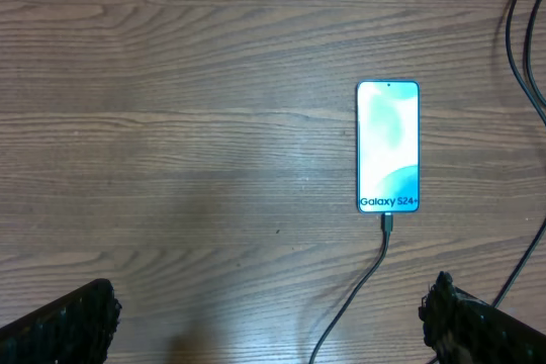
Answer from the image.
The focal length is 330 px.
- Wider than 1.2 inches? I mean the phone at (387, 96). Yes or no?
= Yes.
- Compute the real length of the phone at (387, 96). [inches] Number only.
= 6.2
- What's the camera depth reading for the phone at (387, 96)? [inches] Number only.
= 15.4
